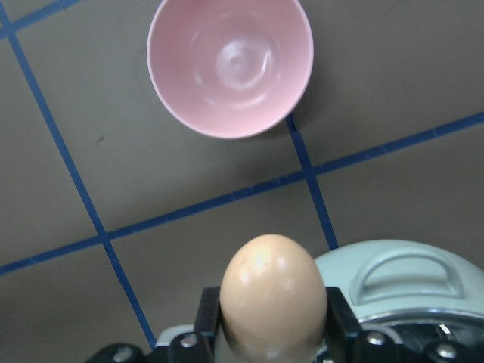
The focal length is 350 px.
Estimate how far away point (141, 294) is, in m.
0.403
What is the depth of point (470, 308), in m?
0.230
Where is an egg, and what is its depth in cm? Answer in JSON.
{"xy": [273, 291], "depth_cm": 13.2}
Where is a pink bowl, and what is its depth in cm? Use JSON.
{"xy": [231, 60], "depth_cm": 32.6}
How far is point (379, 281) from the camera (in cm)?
25.8
